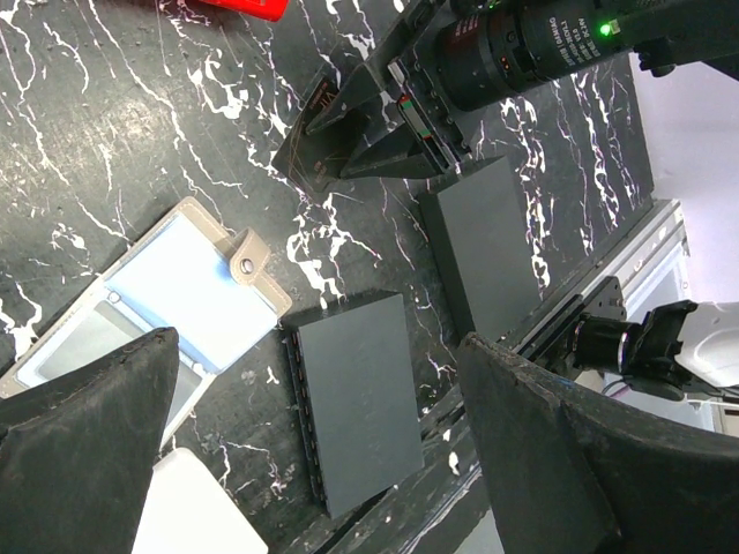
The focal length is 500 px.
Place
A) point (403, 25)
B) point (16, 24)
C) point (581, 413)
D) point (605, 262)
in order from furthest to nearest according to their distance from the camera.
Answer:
point (605, 262) > point (403, 25) > point (16, 24) > point (581, 413)

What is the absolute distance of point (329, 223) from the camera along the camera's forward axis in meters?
0.39

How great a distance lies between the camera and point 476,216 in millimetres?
459

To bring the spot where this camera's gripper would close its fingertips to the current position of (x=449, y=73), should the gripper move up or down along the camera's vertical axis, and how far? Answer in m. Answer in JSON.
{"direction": "up", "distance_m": 0.143}

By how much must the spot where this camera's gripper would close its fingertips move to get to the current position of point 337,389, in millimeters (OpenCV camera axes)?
(-8, 66, 229)

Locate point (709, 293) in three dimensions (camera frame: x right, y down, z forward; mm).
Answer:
(513, 26, 800)

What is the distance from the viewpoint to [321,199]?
385 millimetres

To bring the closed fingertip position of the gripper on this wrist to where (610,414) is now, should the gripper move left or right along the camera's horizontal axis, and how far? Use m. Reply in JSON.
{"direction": "right", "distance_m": 0.056}

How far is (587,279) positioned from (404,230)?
0.30 m

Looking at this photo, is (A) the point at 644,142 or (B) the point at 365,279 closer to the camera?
(B) the point at 365,279

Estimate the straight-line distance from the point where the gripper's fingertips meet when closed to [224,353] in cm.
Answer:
19.3

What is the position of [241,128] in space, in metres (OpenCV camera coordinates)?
(-0.089, -0.103, 0.341)

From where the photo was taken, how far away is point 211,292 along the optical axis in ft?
1.01

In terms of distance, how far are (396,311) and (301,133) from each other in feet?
0.52

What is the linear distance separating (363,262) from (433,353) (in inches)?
4.81

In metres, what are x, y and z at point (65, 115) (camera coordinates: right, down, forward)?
(-0.176, -0.094, 0.273)

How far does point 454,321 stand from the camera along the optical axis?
1.599 feet

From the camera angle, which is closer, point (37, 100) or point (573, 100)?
point (37, 100)

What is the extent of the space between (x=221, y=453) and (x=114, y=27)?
28.8cm

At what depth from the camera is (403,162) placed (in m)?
0.35

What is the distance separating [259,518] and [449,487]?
0.21 m

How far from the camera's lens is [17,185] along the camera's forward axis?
260mm

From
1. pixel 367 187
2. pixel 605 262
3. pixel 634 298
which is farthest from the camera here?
pixel 634 298

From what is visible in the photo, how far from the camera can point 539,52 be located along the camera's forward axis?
0.926 feet

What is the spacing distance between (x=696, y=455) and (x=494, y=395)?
62 millimetres

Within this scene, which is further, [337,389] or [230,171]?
[337,389]

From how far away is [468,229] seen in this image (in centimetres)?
45.4
